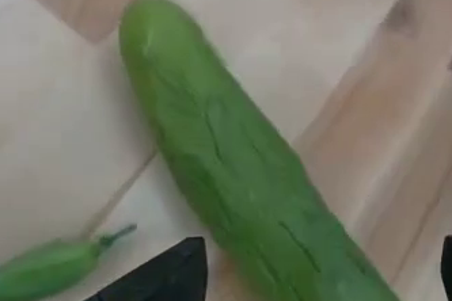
* **gripper move toward the small green chilli at (15, 277):** Left 10 cm, down 2 cm and forward 3 cm
